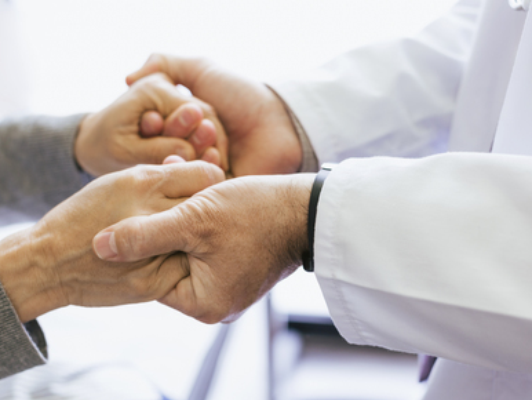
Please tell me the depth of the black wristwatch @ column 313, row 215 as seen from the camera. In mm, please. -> ~373 mm.
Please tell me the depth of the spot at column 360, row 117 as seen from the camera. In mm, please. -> ~551 mm.
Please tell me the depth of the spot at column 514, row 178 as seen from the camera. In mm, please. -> ~336 mm.
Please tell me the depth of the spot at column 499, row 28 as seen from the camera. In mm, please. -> ~485 mm.
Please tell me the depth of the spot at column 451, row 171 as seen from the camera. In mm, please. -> ~354 mm.
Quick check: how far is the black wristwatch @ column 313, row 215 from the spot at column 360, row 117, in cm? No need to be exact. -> ~21 cm.
